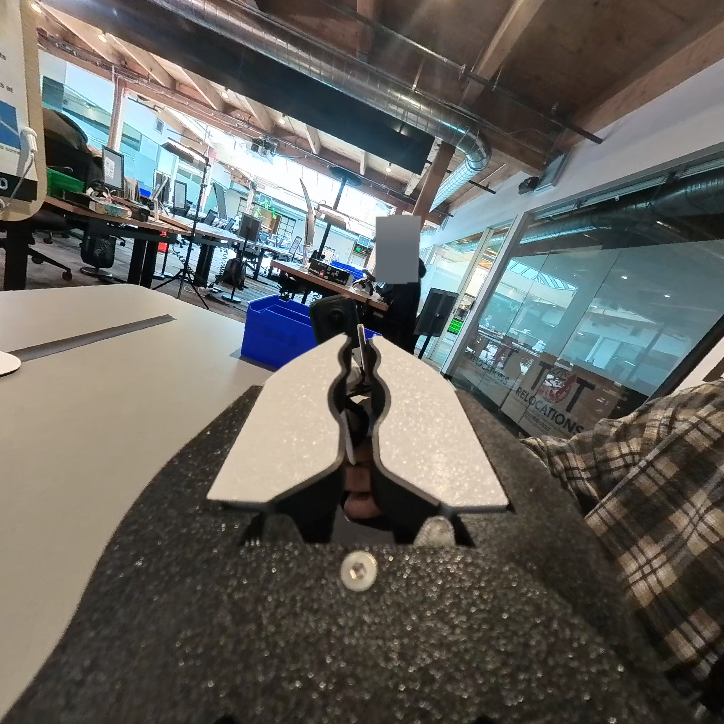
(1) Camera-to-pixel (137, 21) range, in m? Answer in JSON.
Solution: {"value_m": 3.6}
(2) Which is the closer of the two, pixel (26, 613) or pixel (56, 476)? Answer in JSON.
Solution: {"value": "pixel (26, 613)"}
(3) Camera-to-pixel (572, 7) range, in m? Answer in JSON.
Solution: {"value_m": 2.3}
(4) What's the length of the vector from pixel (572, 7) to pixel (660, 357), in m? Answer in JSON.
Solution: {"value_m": 2.7}
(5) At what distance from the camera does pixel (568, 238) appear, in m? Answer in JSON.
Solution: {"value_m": 3.3}
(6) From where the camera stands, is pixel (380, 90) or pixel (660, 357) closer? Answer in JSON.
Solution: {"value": "pixel (660, 357)"}
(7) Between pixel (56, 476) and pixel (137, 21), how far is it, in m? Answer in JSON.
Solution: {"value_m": 5.9}
